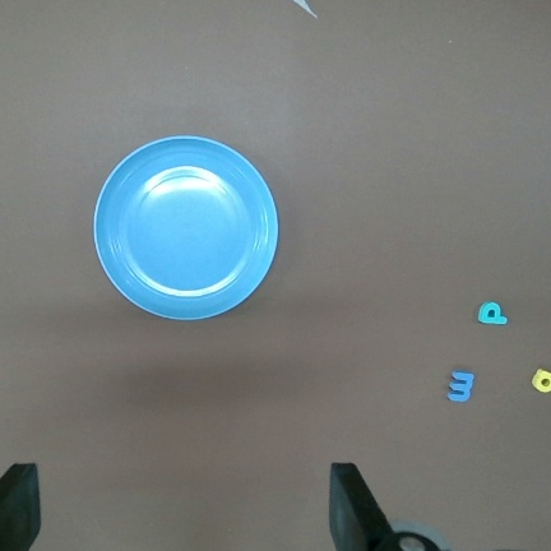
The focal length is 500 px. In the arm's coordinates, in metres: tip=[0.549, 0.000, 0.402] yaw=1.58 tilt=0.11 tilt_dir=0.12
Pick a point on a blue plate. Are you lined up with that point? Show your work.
Blue plate: at (185, 218)
Where the gripper would land: (202, 271)
Error right in the picture ≈ -0.017 m
Error up in the picture ≈ 0.059 m
Picture right, in the arm's axes = (cos(yaw), sin(yaw)) = (cos(1.58), sin(1.58)) = (-0.009, 1.000)
Picture up, in the arm's axes = (-sin(yaw), cos(yaw)) = (-1.000, -0.009)
Move = error right · picture right + error up · picture up = -0.017 · (-0.009, 1.000) + 0.059 · (-1.000, -0.009) = (-0.059, -0.018) m
Goal = tip + move = (0.549, 0.000) + (-0.059, -0.018) = (0.490, -0.018) m
Distance to move = √((-0.059)² + (-0.018)²) = 0.062 m
Lined up (within 0.02 m)? 0.062 ≥ 0.02, so no
